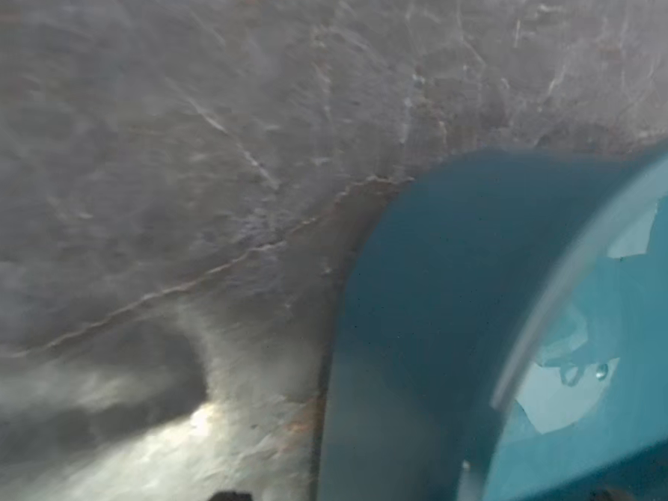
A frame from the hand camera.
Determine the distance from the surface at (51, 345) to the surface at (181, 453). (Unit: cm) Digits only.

3.5

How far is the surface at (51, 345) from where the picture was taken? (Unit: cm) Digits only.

10.3

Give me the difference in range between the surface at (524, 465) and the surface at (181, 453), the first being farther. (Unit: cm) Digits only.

4.9

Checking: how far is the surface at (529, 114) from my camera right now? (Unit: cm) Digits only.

13.1

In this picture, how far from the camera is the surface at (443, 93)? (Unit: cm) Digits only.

11.9

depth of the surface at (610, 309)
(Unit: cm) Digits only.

16.1

